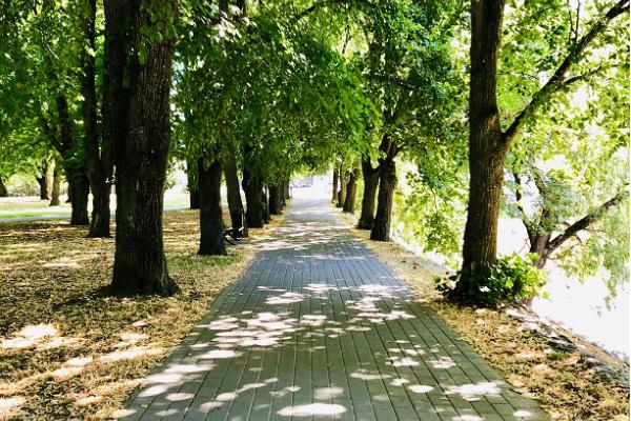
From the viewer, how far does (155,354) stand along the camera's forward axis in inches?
242

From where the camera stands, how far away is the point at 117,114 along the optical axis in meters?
9.05

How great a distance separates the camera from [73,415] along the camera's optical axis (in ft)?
14.7

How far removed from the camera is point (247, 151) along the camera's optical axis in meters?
20.7

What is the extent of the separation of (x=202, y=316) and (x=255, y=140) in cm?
1012

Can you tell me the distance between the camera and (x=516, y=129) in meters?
8.70

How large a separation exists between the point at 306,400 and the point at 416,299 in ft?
16.5

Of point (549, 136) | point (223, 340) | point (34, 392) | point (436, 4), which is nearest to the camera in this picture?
point (34, 392)

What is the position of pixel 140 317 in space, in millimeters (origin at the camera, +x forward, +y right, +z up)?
(7785, -2520, -1536)

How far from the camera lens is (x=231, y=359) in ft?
19.6

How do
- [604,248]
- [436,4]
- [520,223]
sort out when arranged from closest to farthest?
[436,4]
[604,248]
[520,223]

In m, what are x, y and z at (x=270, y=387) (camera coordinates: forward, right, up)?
(5.12, -0.42, -1.68)

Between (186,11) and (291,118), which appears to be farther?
(291,118)

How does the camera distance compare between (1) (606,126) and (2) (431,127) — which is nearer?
(1) (606,126)

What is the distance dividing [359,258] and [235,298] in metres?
6.14

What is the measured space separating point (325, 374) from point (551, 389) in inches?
86.4

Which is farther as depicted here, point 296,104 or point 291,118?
point 291,118

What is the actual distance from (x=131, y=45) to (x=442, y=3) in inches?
244

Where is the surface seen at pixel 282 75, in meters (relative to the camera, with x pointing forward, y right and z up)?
(9.28, -0.57, 2.32)

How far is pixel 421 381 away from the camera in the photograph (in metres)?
5.38

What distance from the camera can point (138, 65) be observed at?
8.66 meters

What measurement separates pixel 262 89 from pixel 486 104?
396cm

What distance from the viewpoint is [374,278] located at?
11.7 meters
